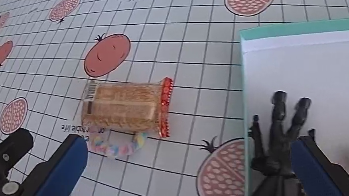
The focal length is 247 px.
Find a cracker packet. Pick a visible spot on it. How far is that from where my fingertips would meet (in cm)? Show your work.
Where the fingertips would meet: pixel (188, 132), depth ≈ 12.9 cm
Cracker packet: pixel (125, 109), depth ≈ 21.8 cm
Ahead = object depth − fingertip depth = 21.8 − 12.9 = 8.9 cm
Right of the fingertips ≈ -5.7 cm
Down from the fingertips ≈ 0.4 cm
Total distance = √(ahead² + right² + down²) = √(8.9² + (-5.7)² + 0.4²) = 10.6 cm
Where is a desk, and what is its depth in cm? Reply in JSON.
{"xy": [182, 30], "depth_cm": 29.7}
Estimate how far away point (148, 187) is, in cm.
20.7
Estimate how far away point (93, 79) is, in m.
0.29
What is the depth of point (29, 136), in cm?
15.9
